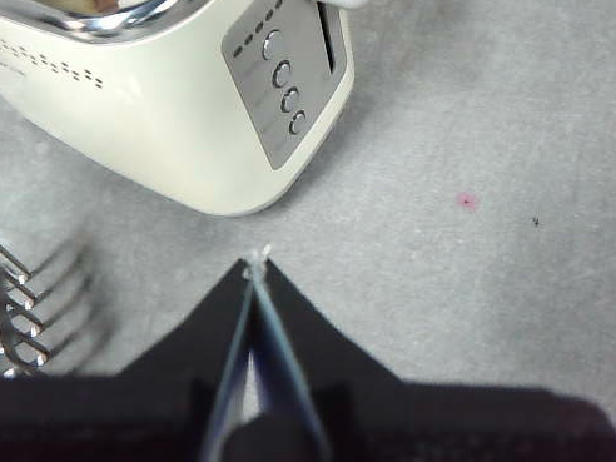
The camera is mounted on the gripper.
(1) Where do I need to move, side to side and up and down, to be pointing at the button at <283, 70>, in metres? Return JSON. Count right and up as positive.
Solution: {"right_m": 0.010, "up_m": 0.014}
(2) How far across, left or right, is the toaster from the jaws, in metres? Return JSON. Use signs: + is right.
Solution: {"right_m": -0.039}
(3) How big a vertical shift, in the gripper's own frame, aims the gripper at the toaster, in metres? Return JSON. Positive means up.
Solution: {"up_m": 0.046}
